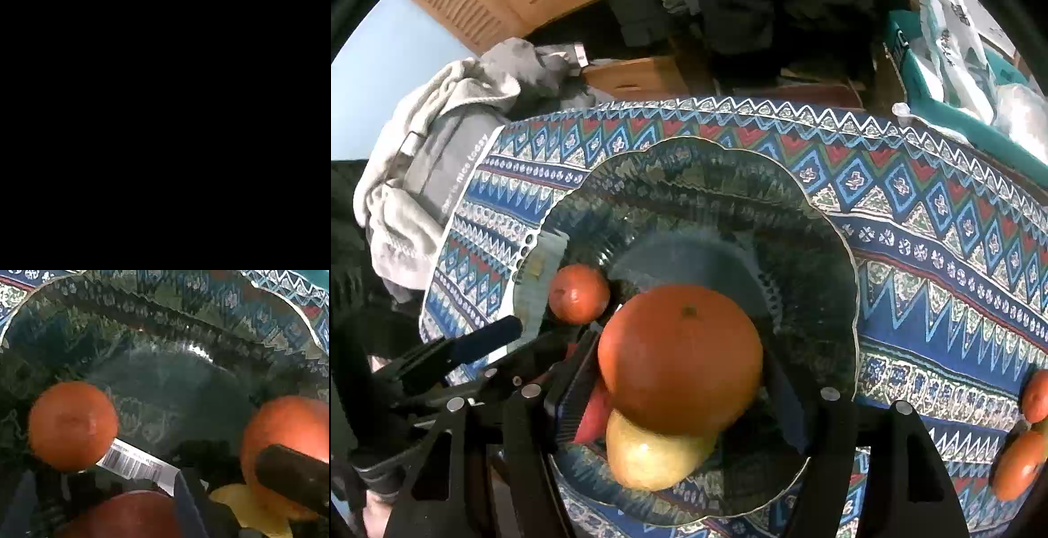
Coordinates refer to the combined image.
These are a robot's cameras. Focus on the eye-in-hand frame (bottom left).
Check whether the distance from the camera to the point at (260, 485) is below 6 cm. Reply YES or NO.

NO

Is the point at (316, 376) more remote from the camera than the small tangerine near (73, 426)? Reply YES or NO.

YES

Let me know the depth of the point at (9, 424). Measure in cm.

Around 17.0 cm.

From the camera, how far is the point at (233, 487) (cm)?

I'd say 17.5 cm.

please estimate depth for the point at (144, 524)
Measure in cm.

The camera is 12.0 cm from the point at (144, 524).

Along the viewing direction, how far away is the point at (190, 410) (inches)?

I'd say 8.5 in.

